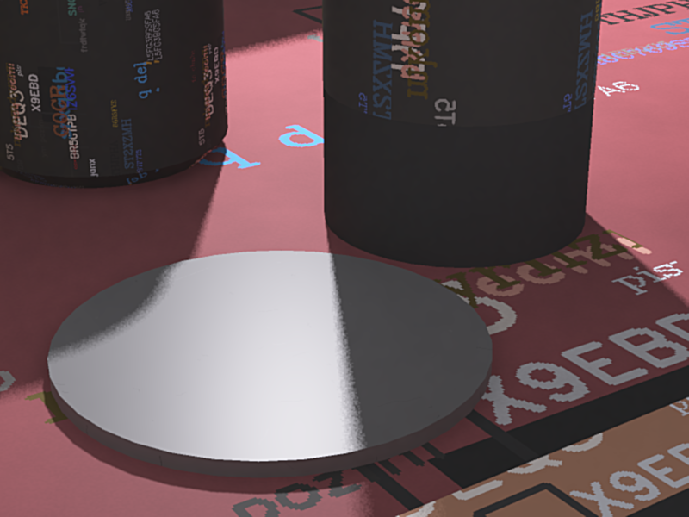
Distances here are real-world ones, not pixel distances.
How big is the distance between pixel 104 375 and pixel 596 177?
18.7cm

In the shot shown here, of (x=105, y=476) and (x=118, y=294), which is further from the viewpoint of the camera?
(x=118, y=294)

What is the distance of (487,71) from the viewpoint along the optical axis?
13.96 inches

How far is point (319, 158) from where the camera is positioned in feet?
1.486

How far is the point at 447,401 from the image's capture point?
0.305 meters

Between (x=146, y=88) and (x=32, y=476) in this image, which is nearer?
(x=32, y=476)

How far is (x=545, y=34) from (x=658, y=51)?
0.736 ft

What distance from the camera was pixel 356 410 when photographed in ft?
0.989

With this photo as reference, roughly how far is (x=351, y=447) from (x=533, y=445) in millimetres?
39

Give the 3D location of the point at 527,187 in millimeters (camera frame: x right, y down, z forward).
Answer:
(48, -19, 371)

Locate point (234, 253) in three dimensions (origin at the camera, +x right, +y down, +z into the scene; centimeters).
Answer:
(-2.9, -0.1, 37.6)

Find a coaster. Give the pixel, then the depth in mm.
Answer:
(270, 364), 320 mm

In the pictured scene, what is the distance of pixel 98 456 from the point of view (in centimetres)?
29.3

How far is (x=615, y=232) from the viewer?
39.9cm

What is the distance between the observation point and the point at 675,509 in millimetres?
174

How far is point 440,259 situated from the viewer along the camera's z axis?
0.377 meters

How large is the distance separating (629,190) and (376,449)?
0.560 feet

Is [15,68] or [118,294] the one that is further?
[15,68]
